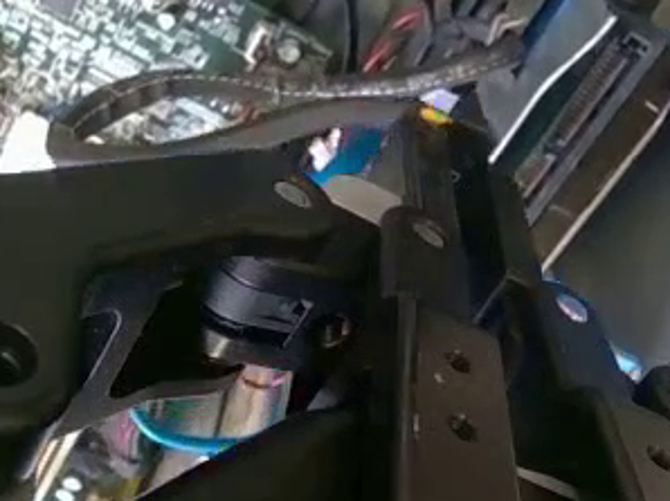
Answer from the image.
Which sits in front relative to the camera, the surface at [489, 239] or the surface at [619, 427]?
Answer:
Checking the surface at [489, 239] against the surface at [619, 427], the one with less depth is the surface at [619, 427].
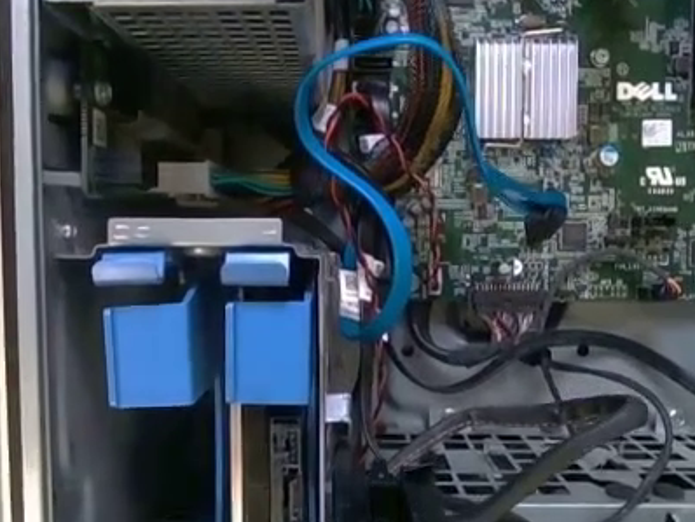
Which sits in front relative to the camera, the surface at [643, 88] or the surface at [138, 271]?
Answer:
Checking the surface at [643, 88] against the surface at [138, 271], the one with less depth is the surface at [138, 271].
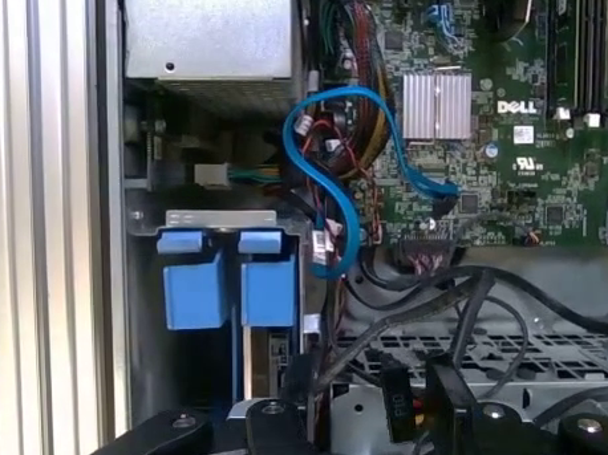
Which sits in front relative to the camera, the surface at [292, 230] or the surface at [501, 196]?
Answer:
Checking the surface at [292, 230] against the surface at [501, 196], the one with less depth is the surface at [292, 230].
